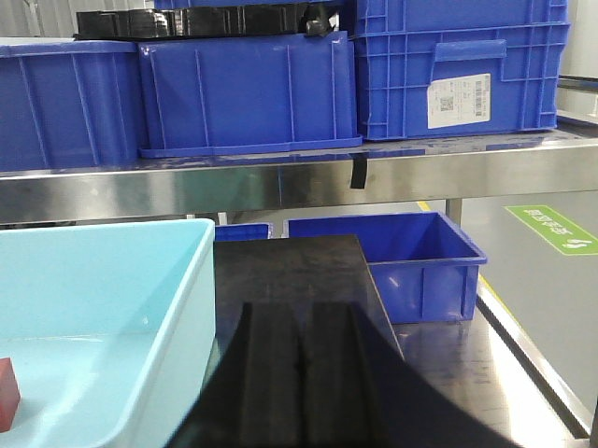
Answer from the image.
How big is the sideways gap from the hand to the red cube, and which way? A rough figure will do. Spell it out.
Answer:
Left twenty centimetres.
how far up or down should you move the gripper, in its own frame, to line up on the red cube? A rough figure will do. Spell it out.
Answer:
Down seventeen centimetres.
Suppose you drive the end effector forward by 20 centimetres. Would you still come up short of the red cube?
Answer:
Nope.
